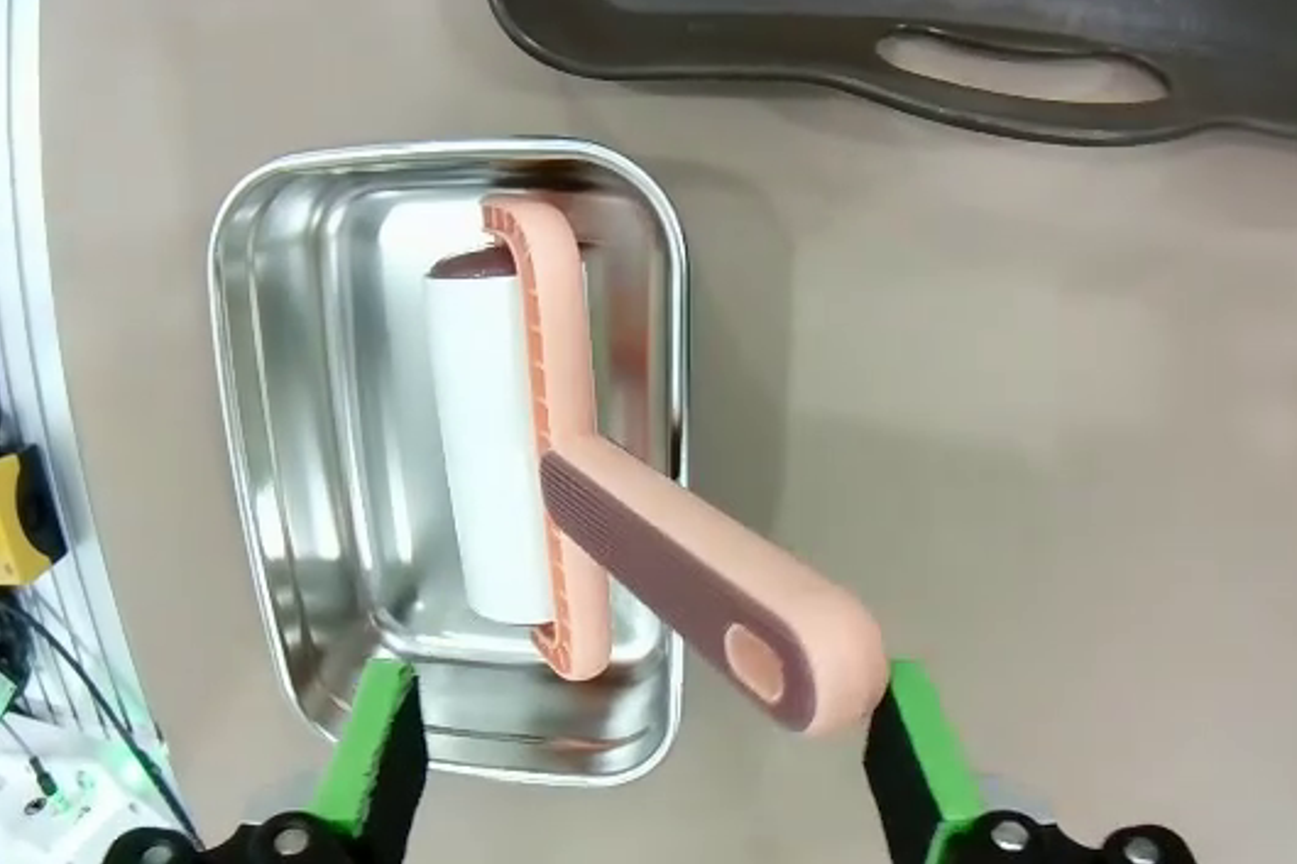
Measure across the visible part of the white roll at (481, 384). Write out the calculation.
Physical size ≈ 10.4 cm
Edge pixels: (467, 255), (508, 622)
Size in the image = √((508 - 467)² + (622 - 255)²) = 369 px
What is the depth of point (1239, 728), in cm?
29.2
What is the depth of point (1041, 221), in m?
0.24
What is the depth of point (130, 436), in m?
0.30
